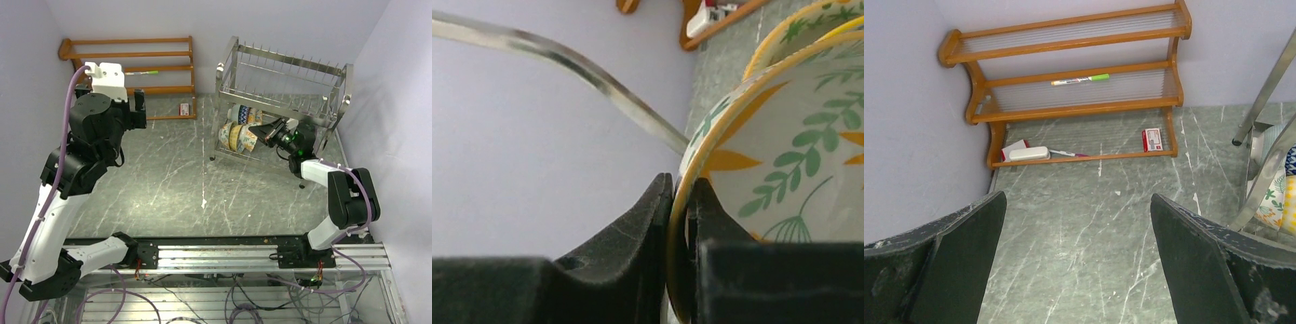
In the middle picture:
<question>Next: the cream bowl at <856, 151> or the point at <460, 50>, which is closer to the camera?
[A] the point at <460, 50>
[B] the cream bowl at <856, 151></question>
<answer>B</answer>
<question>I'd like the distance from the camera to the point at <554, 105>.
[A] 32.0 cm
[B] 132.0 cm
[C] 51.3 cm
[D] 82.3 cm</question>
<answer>D</answer>
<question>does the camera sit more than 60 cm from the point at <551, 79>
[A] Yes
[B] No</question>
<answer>A</answer>
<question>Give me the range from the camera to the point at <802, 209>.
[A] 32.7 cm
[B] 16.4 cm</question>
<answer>B</answer>
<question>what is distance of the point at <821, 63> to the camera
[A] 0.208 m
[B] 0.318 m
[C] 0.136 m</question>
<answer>C</answer>
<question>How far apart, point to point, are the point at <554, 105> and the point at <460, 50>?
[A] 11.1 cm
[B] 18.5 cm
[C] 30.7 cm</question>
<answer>B</answer>
